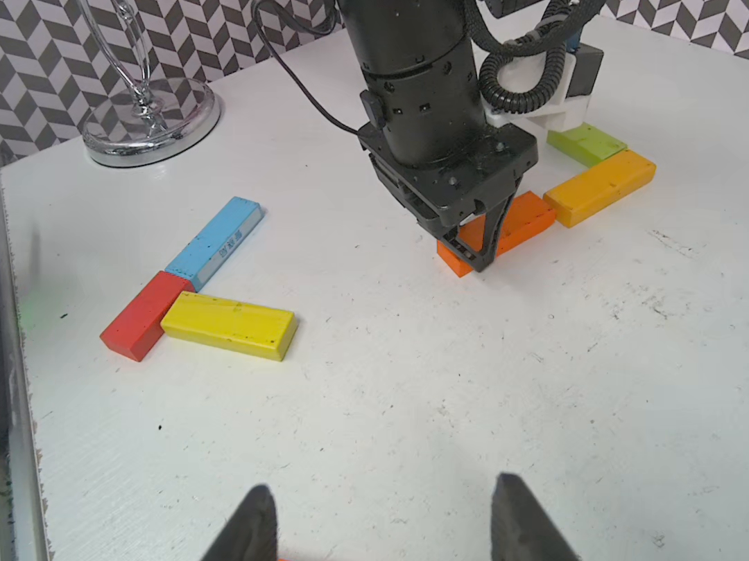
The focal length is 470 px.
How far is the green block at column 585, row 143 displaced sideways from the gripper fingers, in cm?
Close to 19.5 cm right.
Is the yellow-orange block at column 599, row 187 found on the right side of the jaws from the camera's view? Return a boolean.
True
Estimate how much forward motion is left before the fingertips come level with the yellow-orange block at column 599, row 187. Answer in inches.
Approximately 10.6 in.
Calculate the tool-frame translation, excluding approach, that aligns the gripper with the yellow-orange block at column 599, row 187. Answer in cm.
You'd move 18.3 cm right and 3.7 cm down.
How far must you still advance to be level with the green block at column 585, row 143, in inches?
Around 12.8 in to go.
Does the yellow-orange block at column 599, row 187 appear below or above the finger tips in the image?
The yellow-orange block at column 599, row 187 appears above the finger tips in the image.
